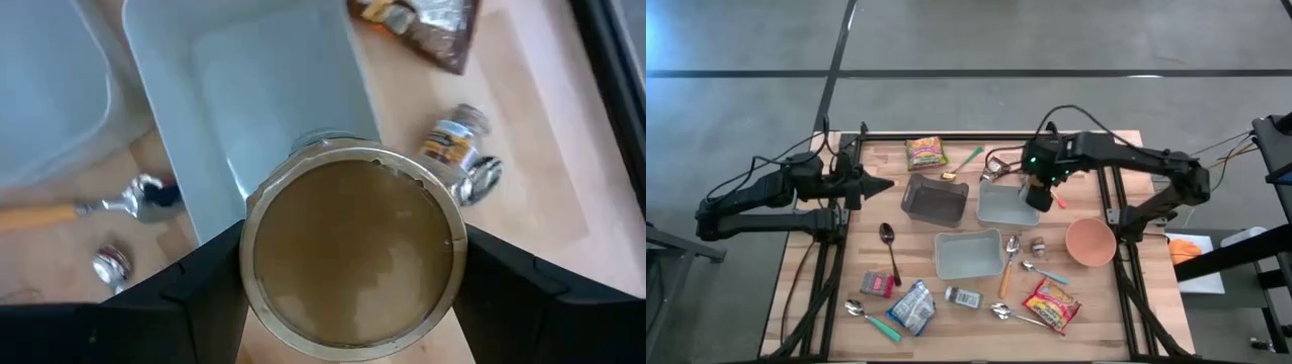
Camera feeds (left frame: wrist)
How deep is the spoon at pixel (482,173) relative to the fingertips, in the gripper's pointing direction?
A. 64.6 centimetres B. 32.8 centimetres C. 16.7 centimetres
C
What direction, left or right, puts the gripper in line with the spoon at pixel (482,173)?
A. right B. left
A
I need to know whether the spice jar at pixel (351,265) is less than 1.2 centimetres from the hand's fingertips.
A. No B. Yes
A
